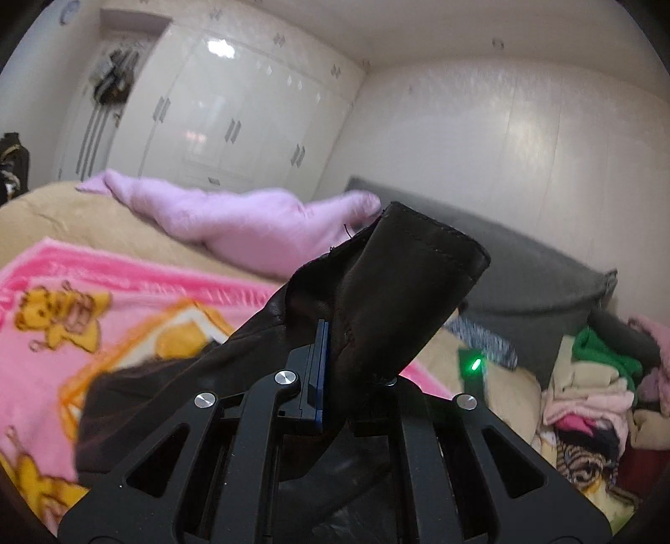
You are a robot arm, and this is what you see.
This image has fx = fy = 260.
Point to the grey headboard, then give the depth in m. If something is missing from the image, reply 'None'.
(536, 275), 1.03 m

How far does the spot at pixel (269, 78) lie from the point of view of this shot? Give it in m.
2.13 m

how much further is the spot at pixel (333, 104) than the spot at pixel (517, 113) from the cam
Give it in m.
1.37 m

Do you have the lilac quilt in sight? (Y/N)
Y

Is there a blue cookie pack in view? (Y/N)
N

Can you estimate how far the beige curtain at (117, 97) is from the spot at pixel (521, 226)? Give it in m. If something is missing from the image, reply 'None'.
None

